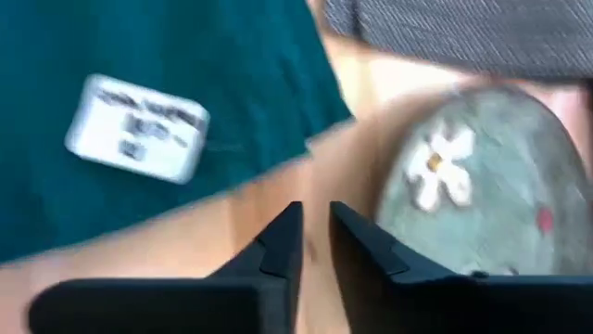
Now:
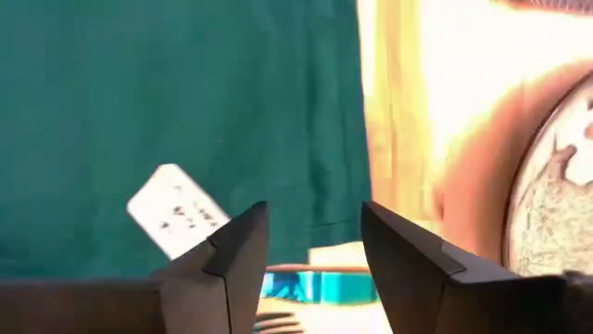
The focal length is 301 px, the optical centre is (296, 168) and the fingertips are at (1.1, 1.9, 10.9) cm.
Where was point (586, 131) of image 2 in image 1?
[428, 163]
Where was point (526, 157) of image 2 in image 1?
[384, 184]
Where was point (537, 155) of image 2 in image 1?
[393, 187]
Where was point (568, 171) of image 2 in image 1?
[417, 199]
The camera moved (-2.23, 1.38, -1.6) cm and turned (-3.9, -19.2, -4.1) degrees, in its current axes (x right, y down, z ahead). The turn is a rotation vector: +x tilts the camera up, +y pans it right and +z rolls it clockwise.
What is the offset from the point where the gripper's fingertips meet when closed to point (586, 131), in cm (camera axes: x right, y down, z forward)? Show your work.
In image 1: (428, 163)
Lens distortion: small
With the camera's turn undone = (428, 163) rotated by (3.9, 19.2, 4.1) degrees = (577, 155)
Parallax in y = 155 - 131 = 24 px
Pixels from centre = 155 - 168 = -13 px
Depth = (focal length · move down - pixels from centre · move ahead) / parallax = (301 · 1.38 - (-13) · (-1.6)) / 24 = (415.38 - 20.8) / 24 = 394.58 / 24 = 16.4 cm
Right of the camera ≈ 16.0 cm
Down from the camera ≈ -2.0 cm
Offset = (right, down, depth) - fingertips = (16.0, -2.0, 16.4) - (1.1, 1.9, 10.9) = (14.9, -3.9, 5.5) cm
Between the fingers? no
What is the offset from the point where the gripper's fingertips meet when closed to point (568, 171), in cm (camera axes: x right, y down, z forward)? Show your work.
In image 1: (417, 199)
Lens distortion: small
With the camera's turn undone = (417, 199) rotated by (3.9, 19.2, 4.1) degrees = (554, 198)
Parallax in y = 198 - 171 = 27 px
Pixels from centre = 198 - 168 = 30 px
Depth = (focal length · move down - pixels from centre · move ahead) / parallax = (301 · 1.38 - 30 · (-1.6)) / 27 = (415.38 - (-48)) / 27 = 463.38 / 27 = 17.2 cm
Right of the camera ≈ 15.8 cm
Down from the camera ≈ 0.2 cm
Offset = (right, down, depth) - fingertips = (15.8, 0.2, 17.2) - (1.1, 1.9, 10.9) = (14.7, -1.7, 6.3) cm
Between the fingers? no
